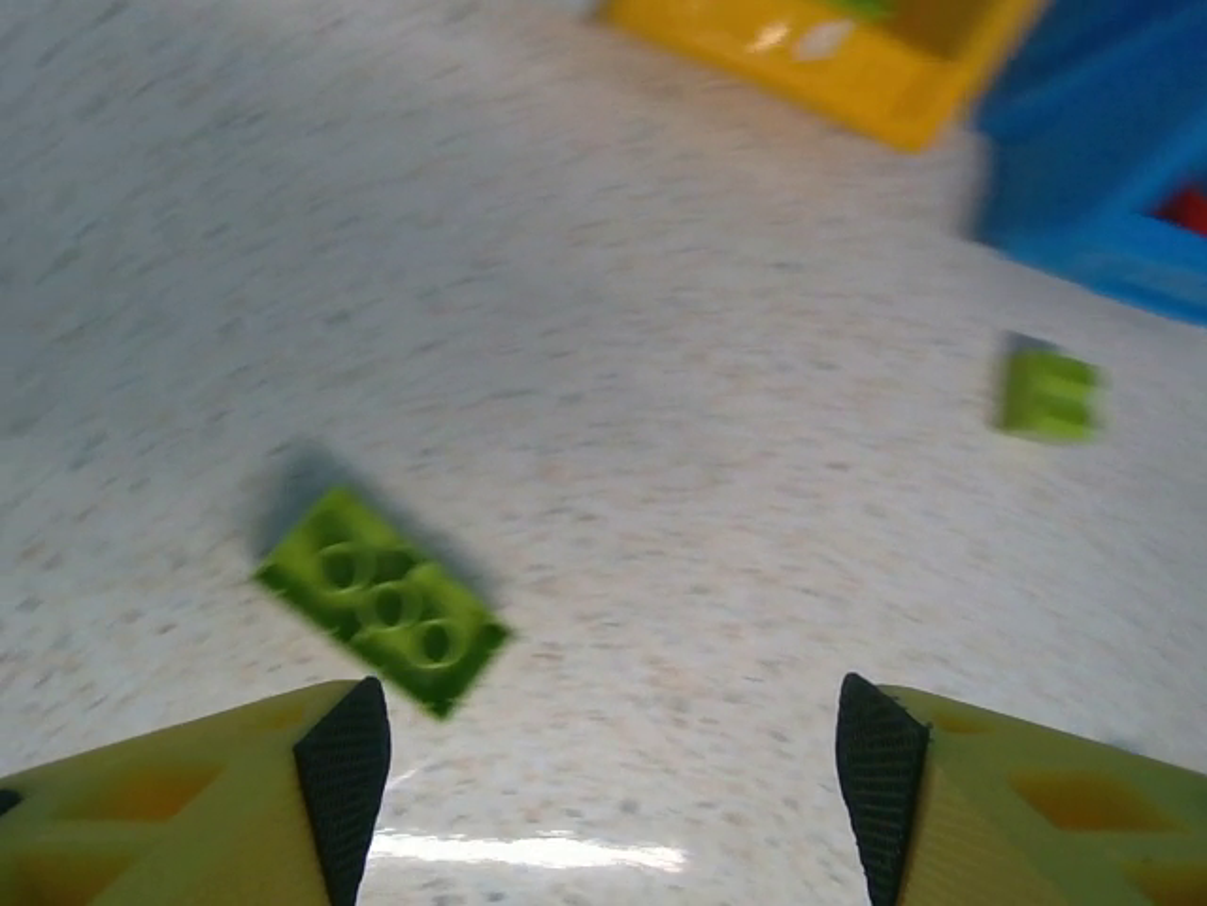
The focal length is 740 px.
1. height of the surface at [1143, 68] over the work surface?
~70mm
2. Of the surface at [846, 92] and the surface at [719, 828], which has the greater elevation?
the surface at [846, 92]
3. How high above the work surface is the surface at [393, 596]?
~20mm
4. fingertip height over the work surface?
~133mm
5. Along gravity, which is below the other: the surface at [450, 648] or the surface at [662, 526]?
the surface at [662, 526]
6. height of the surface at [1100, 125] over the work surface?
~53mm
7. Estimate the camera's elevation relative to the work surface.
~221mm
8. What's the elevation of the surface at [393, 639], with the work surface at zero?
~20mm
